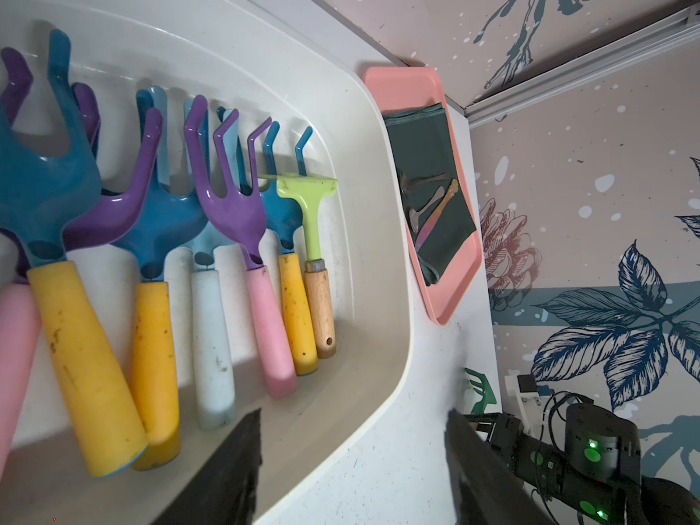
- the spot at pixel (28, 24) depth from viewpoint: 149mm
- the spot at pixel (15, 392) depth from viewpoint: 139mm
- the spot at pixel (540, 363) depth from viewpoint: 711mm
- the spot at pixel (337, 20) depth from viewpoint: 401mm
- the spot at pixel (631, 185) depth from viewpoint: 571mm
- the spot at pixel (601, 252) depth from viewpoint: 613mm
